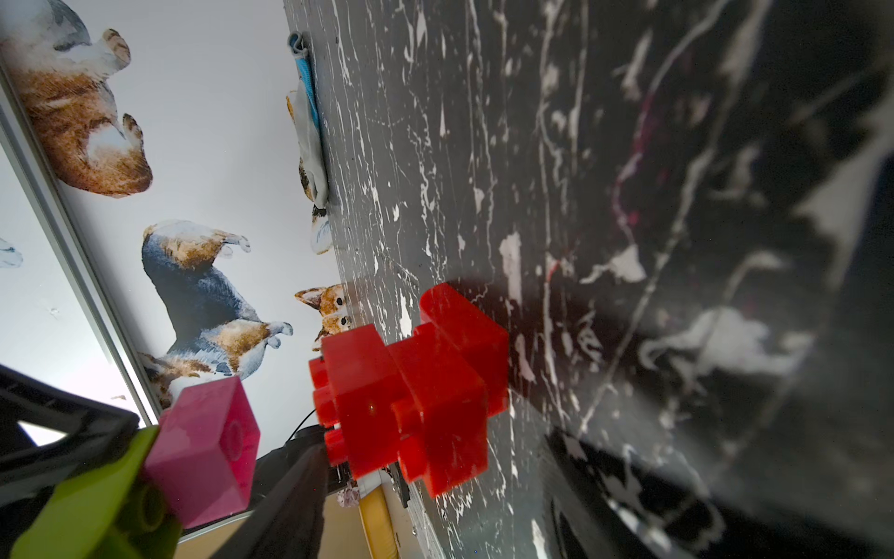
In end-effector terms, how much left/right and up/down until the tool tip points at the red lego at (411,397)? -> 0.7 cm to the left; 2.4 cm up
If I'm looking through this camera, how far away is the red lego at (411,397)? -> 8.6 cm
